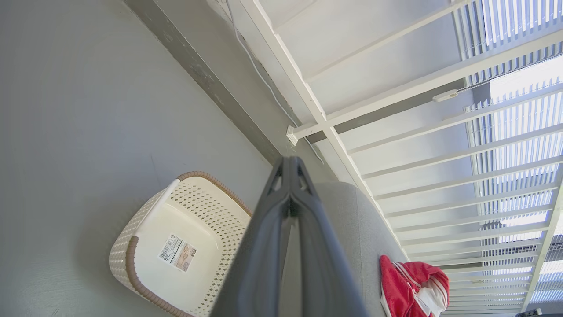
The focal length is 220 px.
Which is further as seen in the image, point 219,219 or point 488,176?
point 488,176

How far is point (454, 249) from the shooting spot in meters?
1.488

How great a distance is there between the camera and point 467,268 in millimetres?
1641

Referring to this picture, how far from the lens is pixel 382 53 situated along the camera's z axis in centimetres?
88.9

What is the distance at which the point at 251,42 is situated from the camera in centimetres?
93.4

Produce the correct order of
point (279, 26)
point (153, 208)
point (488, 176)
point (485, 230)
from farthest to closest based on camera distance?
1. point (485, 230)
2. point (488, 176)
3. point (279, 26)
4. point (153, 208)

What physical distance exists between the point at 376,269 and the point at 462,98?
81.1cm

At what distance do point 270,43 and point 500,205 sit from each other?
144.9 centimetres

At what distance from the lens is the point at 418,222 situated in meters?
1.351

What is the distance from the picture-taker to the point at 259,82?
0.879 m

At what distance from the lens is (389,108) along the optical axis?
3.254 ft

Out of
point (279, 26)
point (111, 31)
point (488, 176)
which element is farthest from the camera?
point (488, 176)

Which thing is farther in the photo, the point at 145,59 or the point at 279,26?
the point at 279,26

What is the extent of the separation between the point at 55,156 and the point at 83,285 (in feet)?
0.745

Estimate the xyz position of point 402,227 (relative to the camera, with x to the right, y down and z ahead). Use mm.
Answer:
(808, 510, 1413)

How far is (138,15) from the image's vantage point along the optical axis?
1.860 feet

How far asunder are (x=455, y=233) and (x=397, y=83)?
44.49 inches

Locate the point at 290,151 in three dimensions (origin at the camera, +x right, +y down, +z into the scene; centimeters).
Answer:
(4.0, 0.2, 92.8)

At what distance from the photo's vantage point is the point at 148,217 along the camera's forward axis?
31.4cm

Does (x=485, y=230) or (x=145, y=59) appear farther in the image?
(x=485, y=230)

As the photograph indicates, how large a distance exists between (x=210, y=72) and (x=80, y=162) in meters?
0.410

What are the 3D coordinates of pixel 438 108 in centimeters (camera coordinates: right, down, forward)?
(70.4, -18.9, 94.4)

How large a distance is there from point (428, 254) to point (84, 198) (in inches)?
81.05
